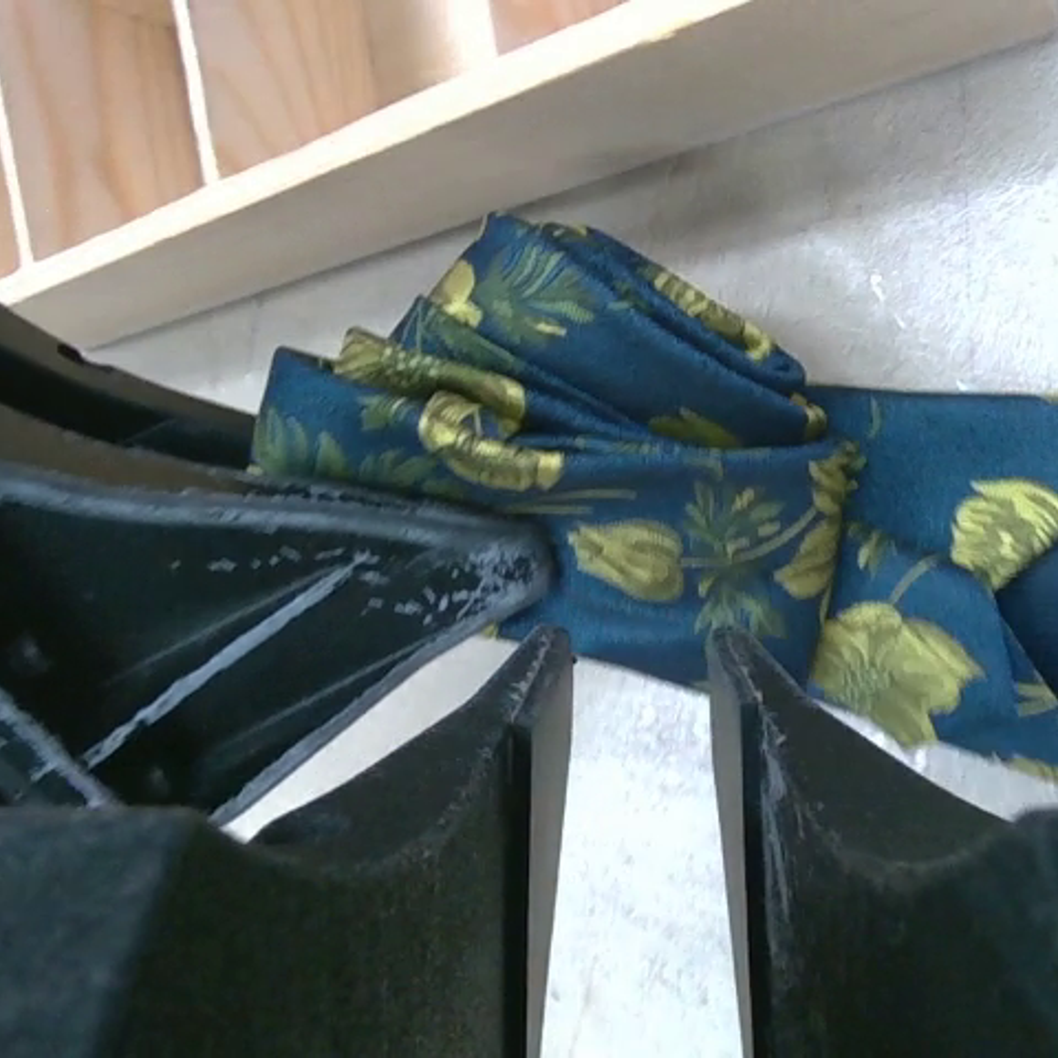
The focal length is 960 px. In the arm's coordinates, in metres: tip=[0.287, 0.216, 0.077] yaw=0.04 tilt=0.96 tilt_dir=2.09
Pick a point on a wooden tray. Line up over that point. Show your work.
Wooden tray: at (146, 155)
Going straight down, the gripper lands at: (702, 624)
Error right in the picture ~ -0.181 m
Error up in the picture ~ 0.114 m
Picture right, in the arm's axes = (cos(yaw), sin(yaw)) = (cos(0.04), sin(0.04)) = (0.999, 0.040)
Picture up, in the arm's axes = (-sin(yaw), cos(yaw)) = (-0.040, 0.999)
Move = error right * picture right + error up * picture up = -0.181 * (0.999, 0.040) + 0.114 * (-0.040, 0.999) = (-0.185, 0.107) m
New position = tip + move = (0.287, 0.216) + (-0.185, 0.107) = (0.102, 0.323) m
Distance to move = sqrt((-0.185)**2 + 0.107**2) = 0.214 m
Lined up before the move (within 0.02 m)? 0.214 >= 0.02, so no
